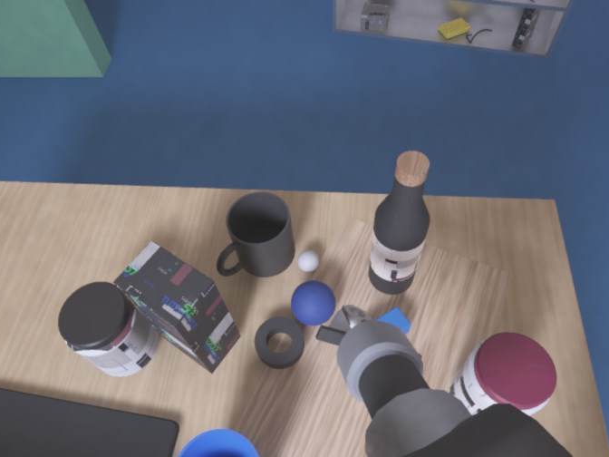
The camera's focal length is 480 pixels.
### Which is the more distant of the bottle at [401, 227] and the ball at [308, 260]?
The ball is deeper.

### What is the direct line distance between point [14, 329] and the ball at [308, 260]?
Around 41.3 cm, point to point.

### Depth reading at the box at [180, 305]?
Roughly 46.7 cm.

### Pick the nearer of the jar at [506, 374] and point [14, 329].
That's the jar at [506, 374].

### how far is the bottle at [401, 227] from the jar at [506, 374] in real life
Estimated: 17.1 cm.

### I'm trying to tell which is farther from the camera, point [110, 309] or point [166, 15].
Point [166, 15] is the more distant one.

